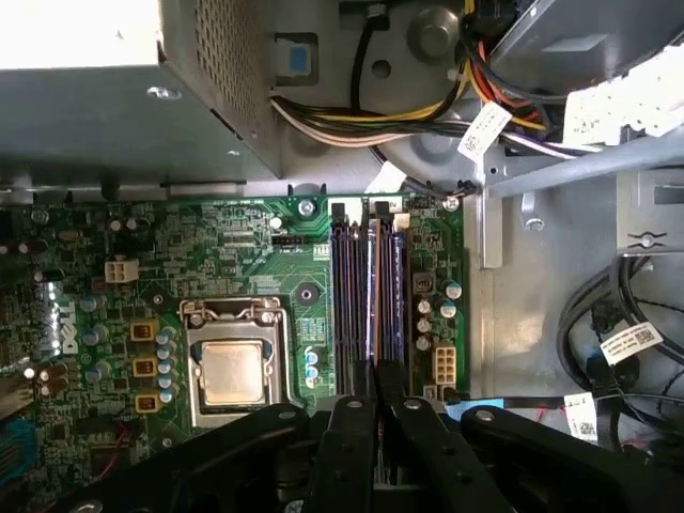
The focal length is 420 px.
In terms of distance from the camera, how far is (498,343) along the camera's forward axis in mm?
234

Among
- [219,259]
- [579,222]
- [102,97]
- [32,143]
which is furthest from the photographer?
[579,222]

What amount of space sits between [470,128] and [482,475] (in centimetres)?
14.7

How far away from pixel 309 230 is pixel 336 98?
2.72 inches

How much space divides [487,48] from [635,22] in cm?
4.8

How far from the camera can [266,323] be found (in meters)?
0.211

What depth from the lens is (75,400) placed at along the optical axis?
0.705 ft

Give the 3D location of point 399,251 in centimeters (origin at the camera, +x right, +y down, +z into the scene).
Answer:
(2.6, -0.4, 19.5)

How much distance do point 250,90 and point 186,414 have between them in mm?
161

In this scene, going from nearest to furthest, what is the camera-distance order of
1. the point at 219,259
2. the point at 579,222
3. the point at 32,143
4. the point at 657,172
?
the point at 32,143
the point at 657,172
the point at 219,259
the point at 579,222

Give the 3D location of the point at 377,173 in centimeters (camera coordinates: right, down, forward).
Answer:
(1.8, -4.5, 21.8)

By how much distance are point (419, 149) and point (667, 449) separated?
20.4 cm

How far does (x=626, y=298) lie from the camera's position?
20.6cm

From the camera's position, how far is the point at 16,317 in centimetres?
21.2

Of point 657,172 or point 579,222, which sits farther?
point 579,222

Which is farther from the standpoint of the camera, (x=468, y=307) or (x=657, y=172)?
(x=468, y=307)

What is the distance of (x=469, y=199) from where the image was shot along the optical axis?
21.8cm

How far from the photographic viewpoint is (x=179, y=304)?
0.696 feet

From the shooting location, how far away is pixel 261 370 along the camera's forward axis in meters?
0.211

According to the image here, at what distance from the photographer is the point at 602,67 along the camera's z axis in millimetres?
178

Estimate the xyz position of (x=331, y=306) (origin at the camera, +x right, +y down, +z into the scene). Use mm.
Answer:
(-5, 23, 211)

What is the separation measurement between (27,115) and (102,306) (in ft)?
0.457
